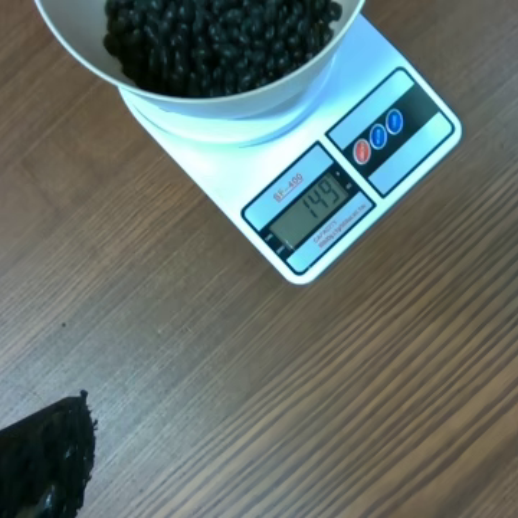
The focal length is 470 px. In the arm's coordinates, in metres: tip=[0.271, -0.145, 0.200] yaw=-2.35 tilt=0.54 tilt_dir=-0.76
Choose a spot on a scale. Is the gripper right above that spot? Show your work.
Scale: at (334, 194)
Going straight down, the gripper lands at: (322, 339)
Error right in the picture ≈ 0.006 m
Error up in the picture ≈ 0.092 m
Picture right, in the arm's axes = (cos(yaw), sin(yaw)) = (cos(-2.35), sin(-2.35)) = (-0.703, -0.711)
Picture up, in the arm's axes = (-sin(yaw), cos(yaw)) = (0.711, -0.703)
Move = error right × picture right + error up × picture up = 0.006 × (-0.703, -0.711) + 0.092 × (0.711, -0.703) = (0.061, -0.069) m
Goal = tip + move = (0.271, -0.145) + (0.061, -0.069) = (0.332, -0.214) m
Distance to move = √(0.061² + (-0.069)²) = 0.092 m
Lined up (within 0.02 m)? 0.092 ≥ 0.02, so no
